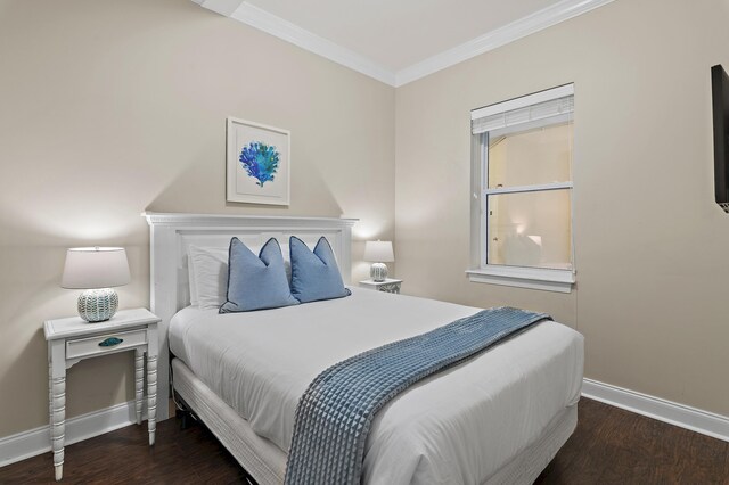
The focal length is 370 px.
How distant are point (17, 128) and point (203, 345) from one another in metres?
1.52

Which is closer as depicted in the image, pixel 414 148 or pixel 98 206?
pixel 98 206

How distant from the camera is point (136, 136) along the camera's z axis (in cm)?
236

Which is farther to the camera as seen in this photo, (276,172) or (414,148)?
(414,148)

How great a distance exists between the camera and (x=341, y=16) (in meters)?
2.99

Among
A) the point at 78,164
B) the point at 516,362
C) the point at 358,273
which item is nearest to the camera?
the point at 516,362

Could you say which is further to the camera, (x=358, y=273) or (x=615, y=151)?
(x=358, y=273)

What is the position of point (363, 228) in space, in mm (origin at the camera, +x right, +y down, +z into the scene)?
(-6, -147, 3852)

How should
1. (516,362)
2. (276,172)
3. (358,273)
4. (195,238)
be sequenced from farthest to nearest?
(358,273) → (276,172) → (195,238) → (516,362)

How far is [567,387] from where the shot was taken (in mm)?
1743

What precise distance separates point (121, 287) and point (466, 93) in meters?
3.19

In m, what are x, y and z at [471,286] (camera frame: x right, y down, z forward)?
(0.99, 0.41, 3.48)

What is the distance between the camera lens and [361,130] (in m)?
3.80

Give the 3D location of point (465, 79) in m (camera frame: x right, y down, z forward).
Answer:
(0.94, -1.53, 3.50)

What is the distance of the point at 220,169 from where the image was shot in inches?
109

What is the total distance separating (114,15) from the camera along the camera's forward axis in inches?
89.7

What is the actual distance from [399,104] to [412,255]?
168 centimetres

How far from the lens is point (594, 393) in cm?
270

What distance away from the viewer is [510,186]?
11.2 ft

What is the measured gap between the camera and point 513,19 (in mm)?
3029

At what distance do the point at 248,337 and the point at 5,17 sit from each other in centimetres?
209

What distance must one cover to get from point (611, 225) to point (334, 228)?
84.9 inches

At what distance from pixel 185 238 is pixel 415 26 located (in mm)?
2495
